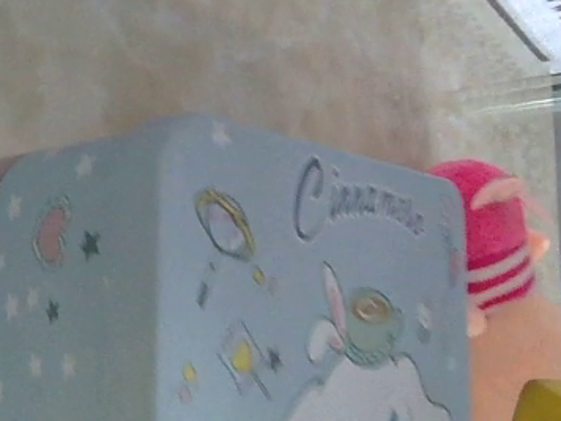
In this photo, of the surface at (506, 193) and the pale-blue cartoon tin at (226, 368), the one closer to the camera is the pale-blue cartoon tin at (226, 368).
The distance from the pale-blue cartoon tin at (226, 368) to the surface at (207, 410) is 1.0 centimeters.
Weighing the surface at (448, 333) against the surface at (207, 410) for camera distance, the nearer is the surface at (207, 410).
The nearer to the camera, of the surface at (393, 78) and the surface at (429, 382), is the surface at (429, 382).
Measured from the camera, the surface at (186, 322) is 13.0 centimeters away.
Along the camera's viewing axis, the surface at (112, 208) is 13.4 centimeters out.
